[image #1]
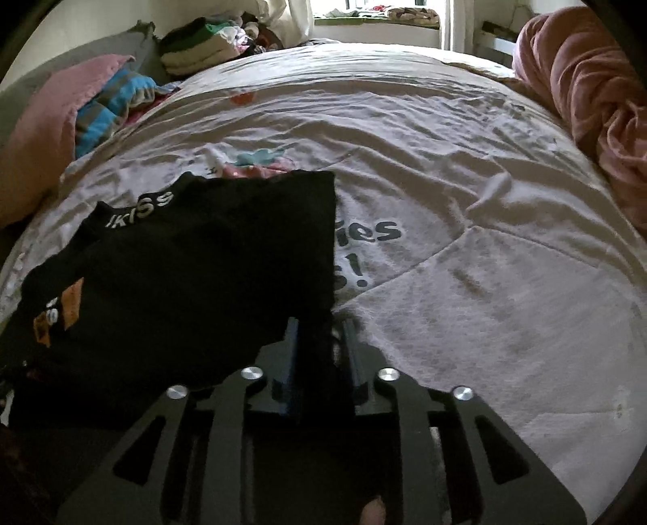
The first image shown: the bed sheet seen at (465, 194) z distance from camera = 0.17 metres
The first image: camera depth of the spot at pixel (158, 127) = 0.34 metres
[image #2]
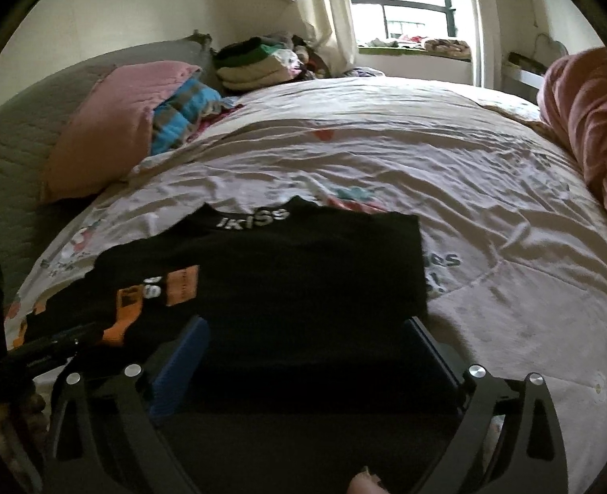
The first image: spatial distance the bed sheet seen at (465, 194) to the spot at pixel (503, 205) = 0.03 metres
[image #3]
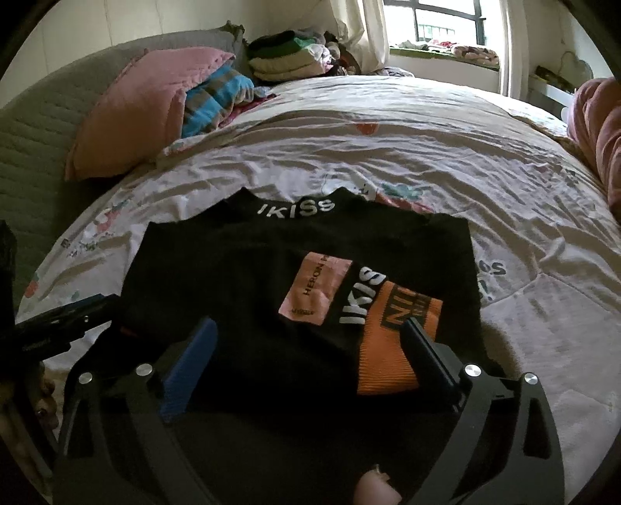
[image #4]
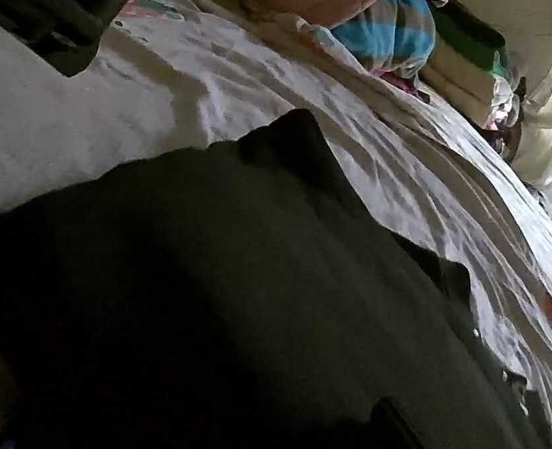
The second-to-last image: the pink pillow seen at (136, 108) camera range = 0.43 metres
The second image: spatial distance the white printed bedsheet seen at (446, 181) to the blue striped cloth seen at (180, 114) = 0.76 metres
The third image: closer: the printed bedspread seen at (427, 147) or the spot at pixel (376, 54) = The printed bedspread seen at (427, 147)
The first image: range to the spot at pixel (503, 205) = 0.16 metres
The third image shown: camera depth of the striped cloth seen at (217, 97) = 0.60 metres
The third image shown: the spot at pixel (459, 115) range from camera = 0.51 metres
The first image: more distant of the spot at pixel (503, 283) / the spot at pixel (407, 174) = The spot at pixel (407, 174)
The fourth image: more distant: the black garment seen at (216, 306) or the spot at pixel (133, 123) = The spot at pixel (133, 123)
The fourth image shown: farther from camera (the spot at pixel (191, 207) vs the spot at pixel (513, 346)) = The spot at pixel (513, 346)
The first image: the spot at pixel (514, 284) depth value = 0.12 metres
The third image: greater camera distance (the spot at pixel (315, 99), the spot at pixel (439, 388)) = The spot at pixel (315, 99)
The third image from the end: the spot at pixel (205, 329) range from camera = 0.11 metres
